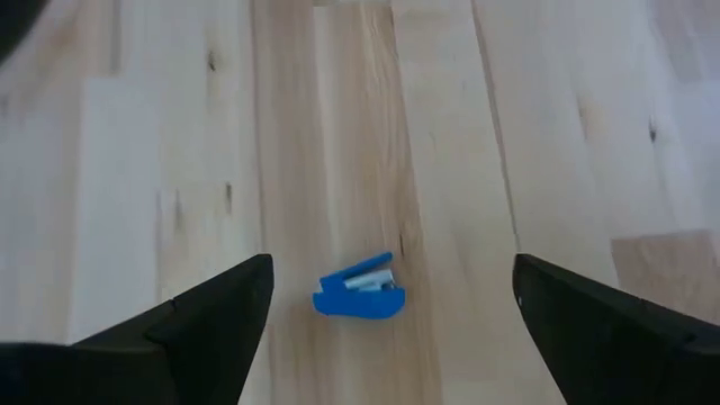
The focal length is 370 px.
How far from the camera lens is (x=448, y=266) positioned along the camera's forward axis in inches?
6.81

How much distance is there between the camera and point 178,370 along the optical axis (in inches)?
2.39

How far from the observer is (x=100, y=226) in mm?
184

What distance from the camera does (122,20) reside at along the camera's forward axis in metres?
0.21

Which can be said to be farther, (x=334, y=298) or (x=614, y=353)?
(x=334, y=298)

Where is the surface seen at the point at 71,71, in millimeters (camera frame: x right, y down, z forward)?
(-163, -75, 202)

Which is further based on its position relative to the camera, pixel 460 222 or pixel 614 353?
pixel 460 222

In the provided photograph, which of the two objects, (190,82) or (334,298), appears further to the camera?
(190,82)

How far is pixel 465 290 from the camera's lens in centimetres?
17.0

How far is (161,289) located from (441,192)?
0.14 m

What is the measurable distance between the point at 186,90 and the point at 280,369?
0.15 meters

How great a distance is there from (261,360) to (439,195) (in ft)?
0.38

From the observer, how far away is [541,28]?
0.638ft

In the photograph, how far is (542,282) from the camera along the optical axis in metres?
0.09

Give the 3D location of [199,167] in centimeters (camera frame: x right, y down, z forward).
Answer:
(-8.4, -2.0, 18.8)

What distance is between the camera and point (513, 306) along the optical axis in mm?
168

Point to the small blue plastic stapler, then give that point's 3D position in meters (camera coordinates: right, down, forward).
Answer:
[360,291], at (-0.001, 0.037, 0.156)

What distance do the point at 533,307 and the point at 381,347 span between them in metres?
0.09
